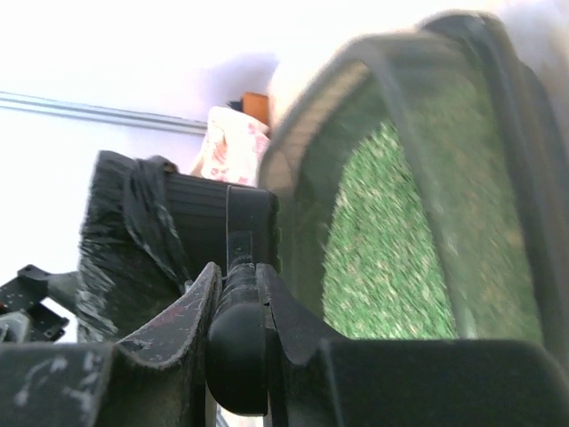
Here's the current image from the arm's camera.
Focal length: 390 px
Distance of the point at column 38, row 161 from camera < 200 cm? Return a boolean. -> True
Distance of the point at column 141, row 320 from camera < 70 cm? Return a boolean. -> True
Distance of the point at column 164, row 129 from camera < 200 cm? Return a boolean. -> True
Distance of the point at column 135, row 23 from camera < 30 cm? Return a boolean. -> False
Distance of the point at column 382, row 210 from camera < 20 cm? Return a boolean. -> False
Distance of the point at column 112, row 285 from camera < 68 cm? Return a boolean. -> True
